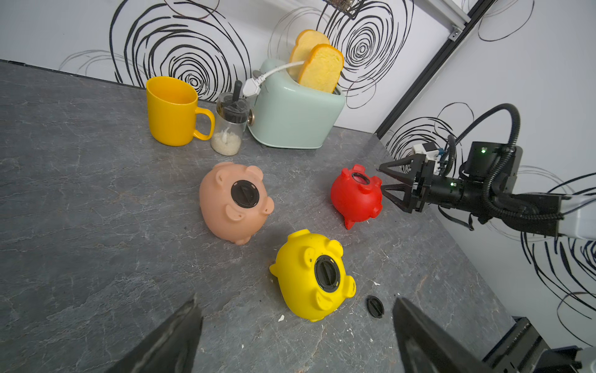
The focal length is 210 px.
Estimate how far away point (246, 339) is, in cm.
28.5
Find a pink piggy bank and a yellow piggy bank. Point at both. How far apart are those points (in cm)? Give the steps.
Pink piggy bank: pixel (237, 205), depth ≈ 29.6 cm
Yellow piggy bank: pixel (309, 271), depth ≈ 27.5 cm
Difference in the image plane ≈ 12.9 cm
Depth difference = 29.6 - 27.5 = 2.1 cm
Distance = √(difference in the image plane² + depth difference²) = √(12.9² + 2.1²) = 13.1 cm
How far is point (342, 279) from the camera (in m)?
0.298
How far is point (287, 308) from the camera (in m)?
0.331
